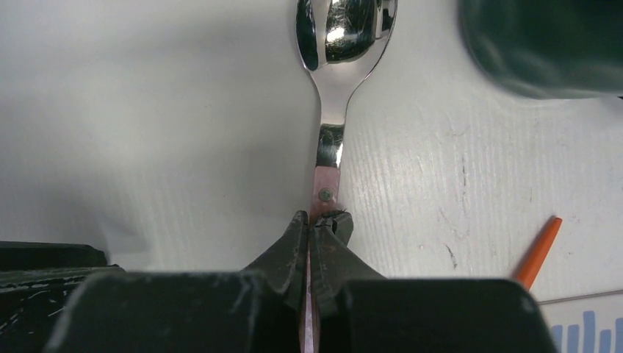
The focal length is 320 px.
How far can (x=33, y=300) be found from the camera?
0.105 meters

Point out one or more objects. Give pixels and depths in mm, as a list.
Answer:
- dark green mug (544,44): 103 mm
- spoon (329,143): 145 mm
- orange utensil (538,251): 157 mm

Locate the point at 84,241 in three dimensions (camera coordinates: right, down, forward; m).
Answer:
(-0.112, 0.030, 0.154)

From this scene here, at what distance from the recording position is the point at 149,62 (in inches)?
5.60

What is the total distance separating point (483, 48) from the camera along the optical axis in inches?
5.24

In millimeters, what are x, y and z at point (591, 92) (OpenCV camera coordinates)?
(99, -31, 112)

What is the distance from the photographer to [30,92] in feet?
0.469

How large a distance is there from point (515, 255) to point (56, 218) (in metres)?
0.228

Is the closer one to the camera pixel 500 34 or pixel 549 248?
pixel 500 34

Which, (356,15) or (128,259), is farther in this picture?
(128,259)

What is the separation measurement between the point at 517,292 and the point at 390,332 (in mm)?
14

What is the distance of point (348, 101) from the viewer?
0.144 metres

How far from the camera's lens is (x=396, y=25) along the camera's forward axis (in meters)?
0.142

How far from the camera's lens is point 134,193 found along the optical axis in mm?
151

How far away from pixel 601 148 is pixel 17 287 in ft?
0.805

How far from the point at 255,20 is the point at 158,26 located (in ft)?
0.142

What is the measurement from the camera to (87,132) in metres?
0.146
